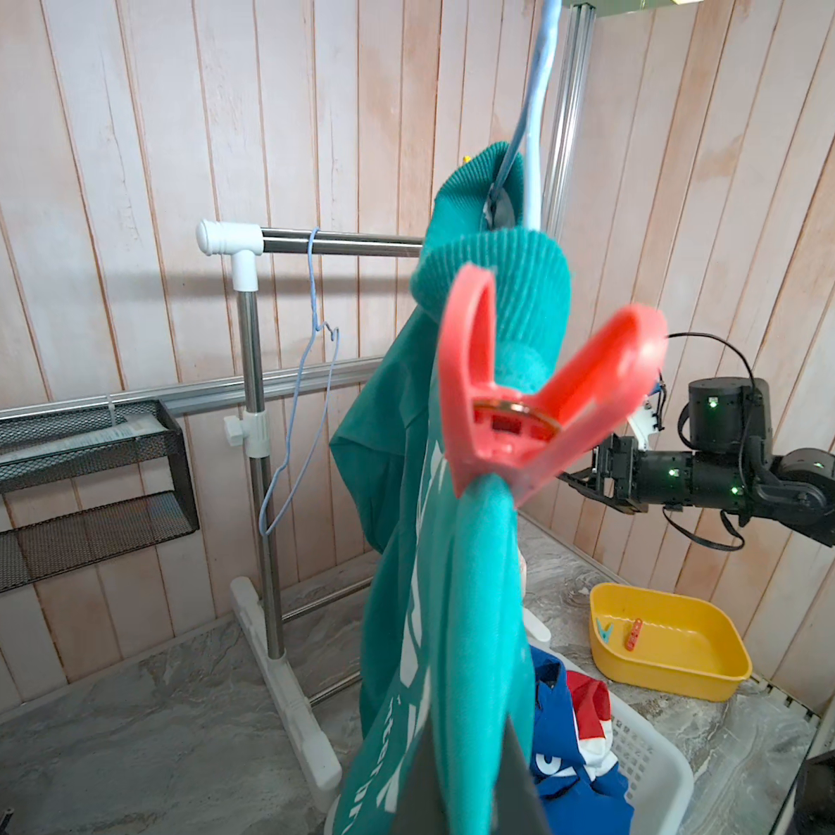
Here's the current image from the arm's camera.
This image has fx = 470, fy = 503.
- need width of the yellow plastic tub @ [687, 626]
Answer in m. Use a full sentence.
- Width-wise, the yellow plastic tub @ [687, 626] comes in at 0.170 m.
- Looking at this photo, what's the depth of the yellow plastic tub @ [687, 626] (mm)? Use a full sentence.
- Looking through the camera, the yellow plastic tub @ [687, 626] is about 841 mm away.
